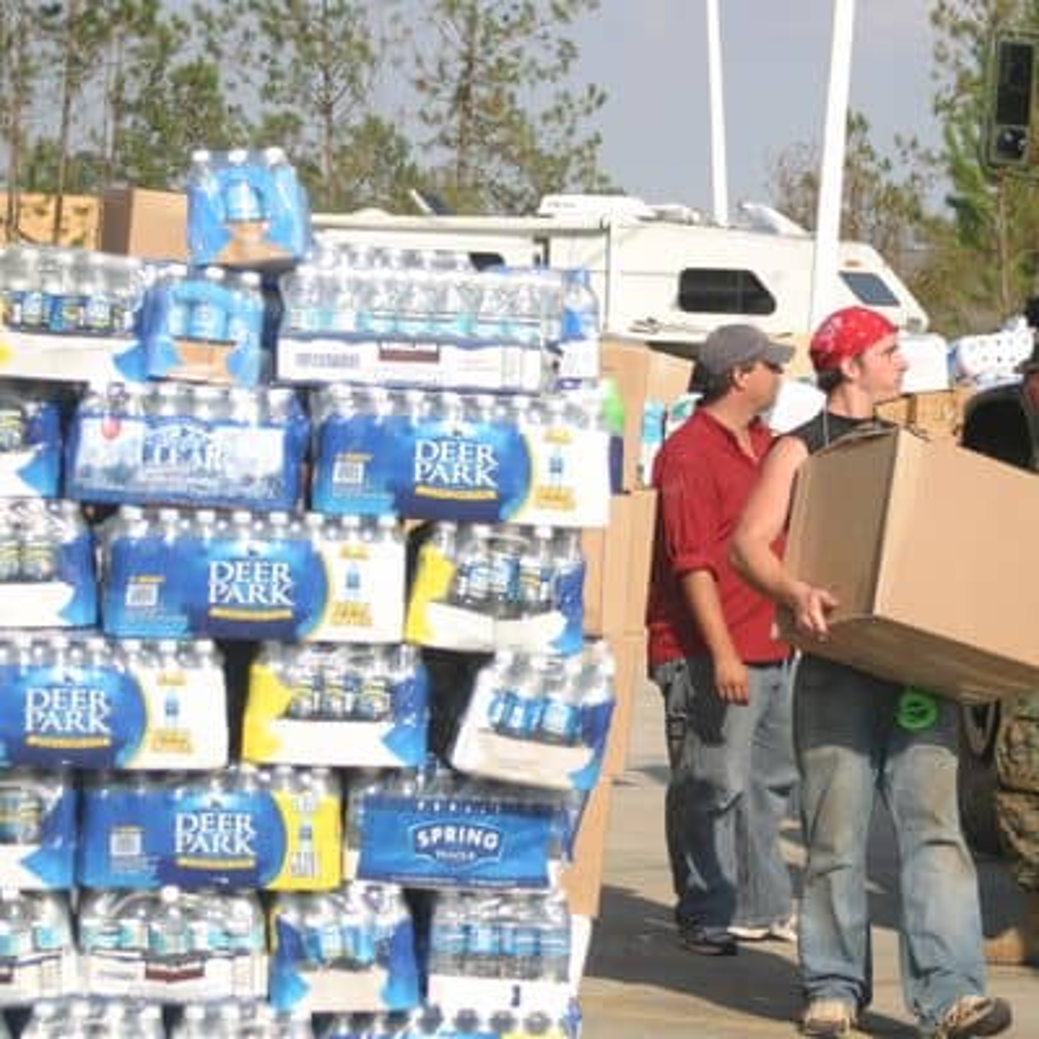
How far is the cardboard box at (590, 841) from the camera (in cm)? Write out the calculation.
Edge pixels: (600, 780), (585, 917)
Actual size: about 33.5 cm
Apparent size = sqrt((600 - 585)^2 + (917 - 780)^2) = 138 px
Focal length: about 5260 px
Depth = focal length * actual size / apparent size = 5260 * 33.5 / 138 = 1276.9 cm
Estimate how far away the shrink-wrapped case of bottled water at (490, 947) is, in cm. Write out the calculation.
Edge pixels: (428, 954), (571, 954)
Actual size: about 30.8 cm
Apparent size = 571 - 428 = 143 px
Depth = focal length * actual size / apparent size = 5260 * 30.8 / 143 = 1132.9 cm
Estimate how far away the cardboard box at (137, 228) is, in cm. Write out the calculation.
Edge pixels: (98, 224), (185, 224)
Actual size: about 20.0 cm
Apparent size = 185 - 98 = 87 px
Depth = focal length * actual size / apparent size = 5260 * 20.0 / 87 = 1209.2 cm
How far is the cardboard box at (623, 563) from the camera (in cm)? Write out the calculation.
Edge pixels: (621, 494), (610, 637)
Actual size: about 37.5 cm
Apparent size = sqrt((621 - 610)^2 + (637 - 494)^2) = 143 px
Depth = focal length * actual size / apparent size = 5260 * 37.5 / 143 = 1379.4 cm
